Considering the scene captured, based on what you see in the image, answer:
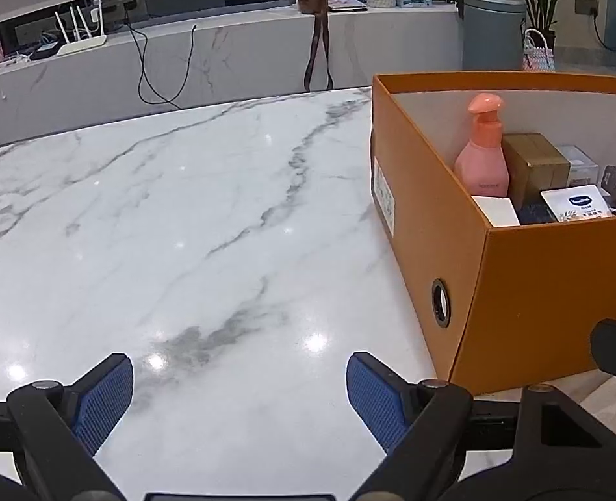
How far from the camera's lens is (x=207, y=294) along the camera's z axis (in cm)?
34.1

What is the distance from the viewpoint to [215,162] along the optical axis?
50.4 cm

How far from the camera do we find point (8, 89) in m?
1.54

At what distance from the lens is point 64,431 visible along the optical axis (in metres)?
0.07

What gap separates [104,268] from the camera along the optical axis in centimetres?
36.9

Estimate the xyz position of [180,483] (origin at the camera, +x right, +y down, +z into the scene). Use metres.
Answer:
(-0.062, 0.121, 0.225)

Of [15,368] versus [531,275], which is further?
[15,368]

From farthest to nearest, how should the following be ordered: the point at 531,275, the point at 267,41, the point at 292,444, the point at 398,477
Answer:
the point at 267,41, the point at 292,444, the point at 531,275, the point at 398,477

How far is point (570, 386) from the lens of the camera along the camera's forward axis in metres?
0.26

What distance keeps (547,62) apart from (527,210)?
1767 mm

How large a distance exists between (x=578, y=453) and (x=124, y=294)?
330 millimetres

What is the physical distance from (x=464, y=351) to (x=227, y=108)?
0.50m

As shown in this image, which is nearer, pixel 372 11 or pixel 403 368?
pixel 403 368

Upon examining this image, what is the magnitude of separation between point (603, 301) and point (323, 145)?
1.176ft

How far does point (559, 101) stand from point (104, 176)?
470 mm

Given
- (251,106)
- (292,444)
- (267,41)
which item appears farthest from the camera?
(267,41)

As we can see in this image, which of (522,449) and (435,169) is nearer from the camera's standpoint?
(522,449)

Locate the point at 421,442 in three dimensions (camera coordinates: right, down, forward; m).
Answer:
(0.021, 0.033, 0.079)

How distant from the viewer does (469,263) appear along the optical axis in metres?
0.21

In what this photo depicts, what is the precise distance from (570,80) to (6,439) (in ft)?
1.50

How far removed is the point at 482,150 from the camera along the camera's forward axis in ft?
1.21

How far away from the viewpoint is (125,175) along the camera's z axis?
0.50m

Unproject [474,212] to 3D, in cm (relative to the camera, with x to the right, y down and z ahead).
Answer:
(7.3, -1.6, 20.4)
